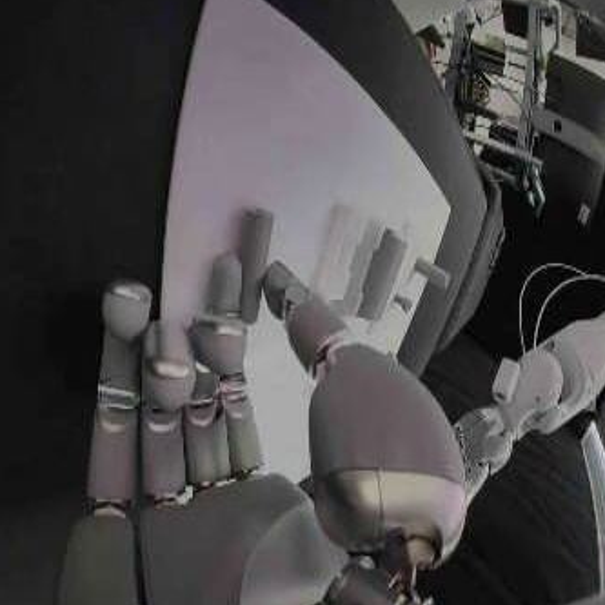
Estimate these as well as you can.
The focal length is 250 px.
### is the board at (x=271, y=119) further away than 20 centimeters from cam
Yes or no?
No

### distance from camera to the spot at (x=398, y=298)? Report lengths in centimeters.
Around 27.7 centimeters.

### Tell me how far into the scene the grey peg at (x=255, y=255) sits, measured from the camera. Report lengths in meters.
The camera is 0.122 meters from the grey peg at (x=255, y=255).

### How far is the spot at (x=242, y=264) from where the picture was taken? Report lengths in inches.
It's 4.9 inches away.

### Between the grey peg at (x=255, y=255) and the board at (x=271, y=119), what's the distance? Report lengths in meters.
Estimated: 0.057 meters.

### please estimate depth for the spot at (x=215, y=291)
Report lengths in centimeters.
12.2 centimeters.

